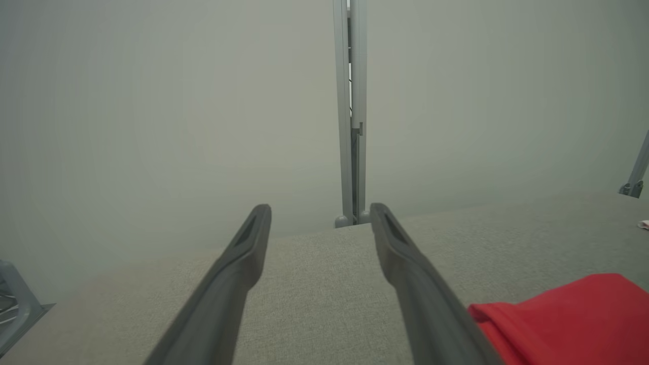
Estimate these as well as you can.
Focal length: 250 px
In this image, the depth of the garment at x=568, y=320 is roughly 17.7 centimetres.
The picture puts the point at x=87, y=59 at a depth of 52.4 centimetres.
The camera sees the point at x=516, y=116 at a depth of 69.6 centimetres.
